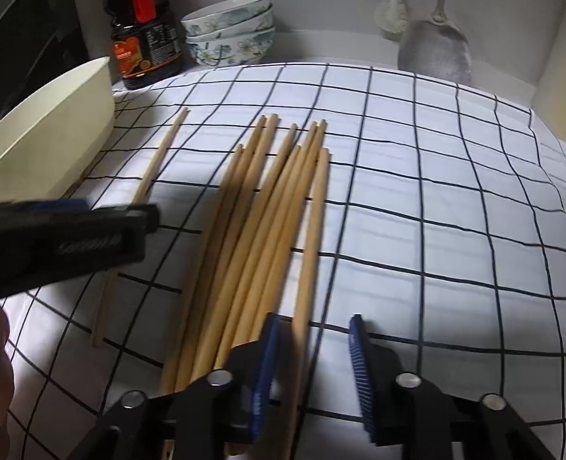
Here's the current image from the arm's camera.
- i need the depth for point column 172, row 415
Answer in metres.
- 0.064 m
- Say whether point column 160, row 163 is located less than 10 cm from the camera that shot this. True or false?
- False
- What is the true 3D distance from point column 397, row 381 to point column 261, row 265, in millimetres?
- 89 mm
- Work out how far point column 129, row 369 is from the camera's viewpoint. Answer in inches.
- 4.5 in
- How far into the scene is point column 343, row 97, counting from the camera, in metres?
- 0.257 m
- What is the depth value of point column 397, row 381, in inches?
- 2.7 in
